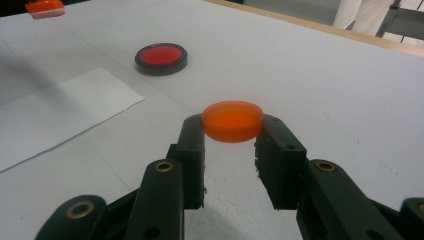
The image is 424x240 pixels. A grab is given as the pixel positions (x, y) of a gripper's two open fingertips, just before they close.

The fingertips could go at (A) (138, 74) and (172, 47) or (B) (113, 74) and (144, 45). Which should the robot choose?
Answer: A

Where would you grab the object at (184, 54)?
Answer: [[128, 65], [195, 56]]

